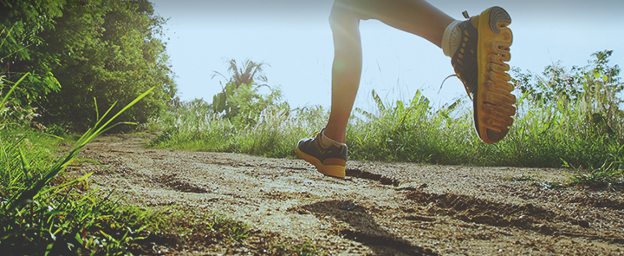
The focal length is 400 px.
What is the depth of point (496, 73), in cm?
79.1
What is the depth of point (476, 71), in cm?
79.6
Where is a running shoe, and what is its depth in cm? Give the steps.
Pixel: (487, 71)
Edges: (482, 12), (494, 142)
Apparent span = √((494 − 482)² + (142 − 12)²) = 131 px
True span ≈ 26.0 cm
Distance from the camera = focal length × true span ÷ apparent span = 400 × 26.0 ÷ 131 = 79.4 cm
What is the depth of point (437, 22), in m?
0.836
